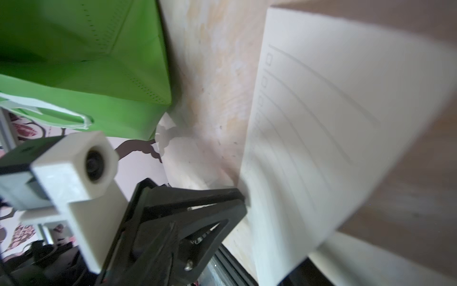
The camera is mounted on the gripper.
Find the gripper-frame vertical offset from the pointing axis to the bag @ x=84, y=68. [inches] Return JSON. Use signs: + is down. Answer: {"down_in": -3.0}
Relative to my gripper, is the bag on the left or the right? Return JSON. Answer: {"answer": "left"}
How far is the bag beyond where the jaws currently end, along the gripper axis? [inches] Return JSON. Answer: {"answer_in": 4.2}
